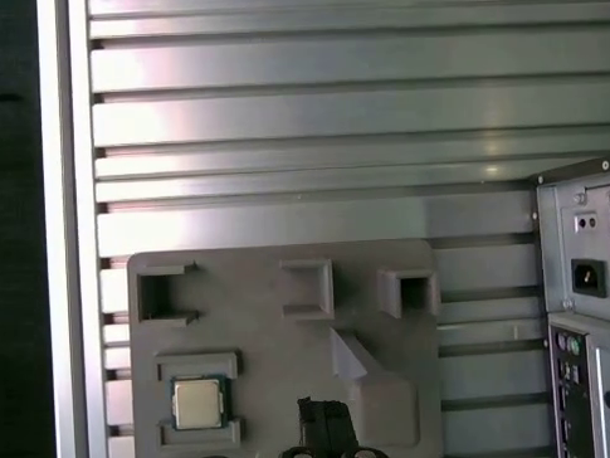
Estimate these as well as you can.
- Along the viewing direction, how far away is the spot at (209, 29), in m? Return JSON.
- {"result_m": 0.362}
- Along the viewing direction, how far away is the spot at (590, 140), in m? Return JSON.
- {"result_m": 0.378}
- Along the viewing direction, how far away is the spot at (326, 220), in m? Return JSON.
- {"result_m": 0.363}
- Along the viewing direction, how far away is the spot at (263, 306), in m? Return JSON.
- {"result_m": 0.353}
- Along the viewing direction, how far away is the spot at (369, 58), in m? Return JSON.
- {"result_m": 0.369}
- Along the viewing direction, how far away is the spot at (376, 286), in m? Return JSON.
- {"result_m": 0.360}
